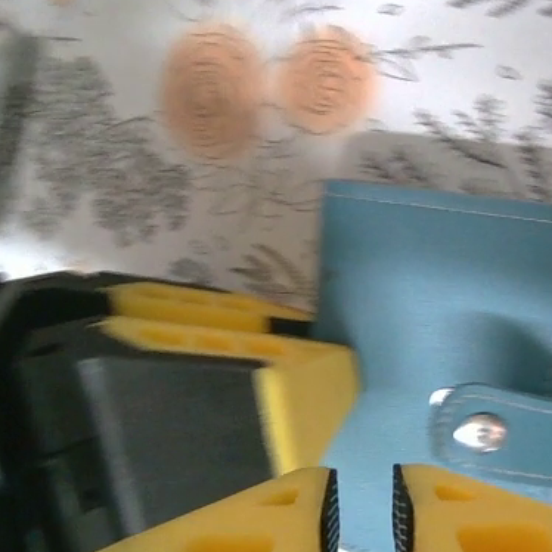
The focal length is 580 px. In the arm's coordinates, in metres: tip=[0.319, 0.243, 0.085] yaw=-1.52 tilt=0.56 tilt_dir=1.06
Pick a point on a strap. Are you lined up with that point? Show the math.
Strap: at (490, 431)
Going straight down, the gripper lands at: (462, 392)
Error right in the picture ≈ 0.007 m
Error up in the picture ≈ -0.008 m
Picture right, in the arm's axes = (cos(yaw), sin(yaw)) = (cos(-1.52), sin(-1.52)) = (0.051, -0.999)
Picture up, in the arm's axes = (-sin(yaw), cos(yaw)) = (0.999, 0.051)
Move = error right × picture right + error up × picture up = 0.007 × (0.051, -0.999) + (-0.008) × (0.999, 0.051) = (-0.008, -0.007) m
Target = tip + move = (0.319, 0.243) + (-0.008, -0.007) = (0.311, 0.236) m
Length of the move = √((-0.008)² + (-0.007)²) = 0.011 m
Lined up (within 0.02 m)? 0.011 < 0.02, so yes
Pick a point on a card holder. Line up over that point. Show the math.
Card holder: at (487, 310)
Going straight down, the gripper lands at: (462, 392)
Error right in the picture ≈ 0.005 m
Error up in the picture ≈ 0.020 m
Picture right, in the arm's axes = (cos(yaw), sin(yaw)) = (cos(-1.52), sin(-1.52)) = (0.051, -0.999)
Picture up, in the arm's axes = (-sin(yaw), cos(yaw)) = (0.999, 0.051)
Move = error right × picture right + error up × picture up = 0.005 × (0.051, -0.999) + 0.020 × (0.999, 0.051) = (0.020, -0.004) m
Target = tip + move = (0.319, 0.243) + (0.020, -0.004) = (0.339, 0.239) m
Length of the move = √(0.020² + (-0.004)²) = 0.02040 m
Lined up already (within 0.02 m)? 0.02040 ≥ 0.02, so no
